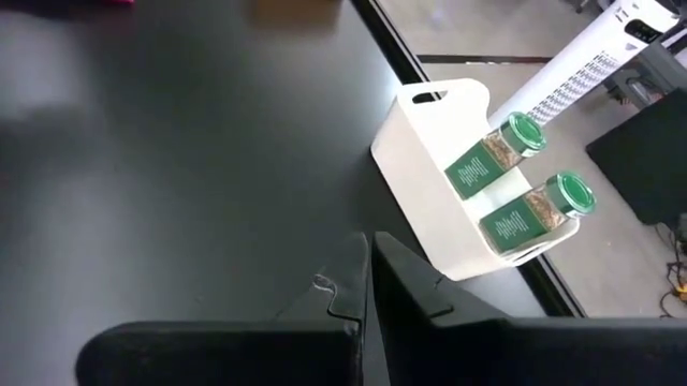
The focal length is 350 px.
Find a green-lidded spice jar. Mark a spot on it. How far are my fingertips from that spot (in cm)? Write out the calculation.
Where the fingertips would meet: pixel (375, 250), depth ≈ 10.9 cm
Green-lidded spice jar: pixel (559, 202), depth ≈ 31.0 cm
Ahead = object depth − fingertip depth = 31.0 − 10.9 = 20.1 cm
Right of the fingertips ≈ 18.4 cm
Down from the fingertips ≈ -0.8 cm
Total distance = √(ahead² + right² + down²) = √(20.1² + 18.4² + (-0.8)²) = 27.3 cm
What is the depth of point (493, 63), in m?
2.389
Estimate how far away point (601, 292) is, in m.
1.670
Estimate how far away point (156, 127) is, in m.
0.316
